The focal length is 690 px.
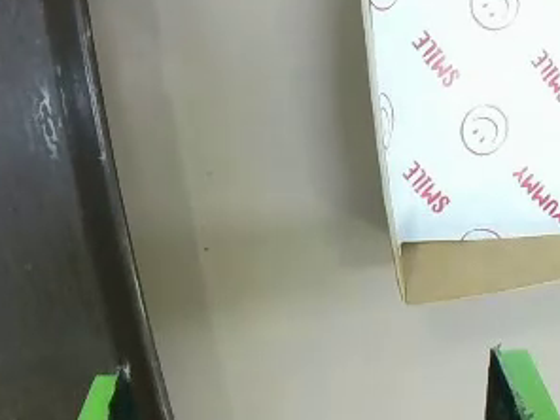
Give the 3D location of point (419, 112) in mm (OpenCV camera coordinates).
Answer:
(46, -32, 223)

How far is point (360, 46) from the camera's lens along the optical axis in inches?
8.56

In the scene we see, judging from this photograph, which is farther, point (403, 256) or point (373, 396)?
point (373, 396)

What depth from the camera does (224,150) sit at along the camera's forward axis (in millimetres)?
222

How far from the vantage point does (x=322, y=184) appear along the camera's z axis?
0.751 ft

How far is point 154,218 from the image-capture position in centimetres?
22.6

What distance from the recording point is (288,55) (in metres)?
0.216

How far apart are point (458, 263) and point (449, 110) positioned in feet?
0.171

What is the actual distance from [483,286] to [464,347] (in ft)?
0.152

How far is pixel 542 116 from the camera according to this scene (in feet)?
0.750

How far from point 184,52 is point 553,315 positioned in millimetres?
171

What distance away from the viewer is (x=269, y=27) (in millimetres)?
213

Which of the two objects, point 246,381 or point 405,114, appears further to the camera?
point 246,381

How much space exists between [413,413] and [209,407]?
3.12 inches

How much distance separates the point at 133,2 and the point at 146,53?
0.055 feet

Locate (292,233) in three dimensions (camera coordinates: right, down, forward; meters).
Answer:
(0.004, 0.008, 0.233)

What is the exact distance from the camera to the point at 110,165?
0.191 m

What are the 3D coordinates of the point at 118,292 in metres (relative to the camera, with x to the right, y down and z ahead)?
(-0.054, 0.028, 0.224)

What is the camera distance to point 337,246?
23.5 centimetres

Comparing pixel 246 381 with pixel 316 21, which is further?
pixel 246 381

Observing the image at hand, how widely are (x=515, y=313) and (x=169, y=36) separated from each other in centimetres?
16.2
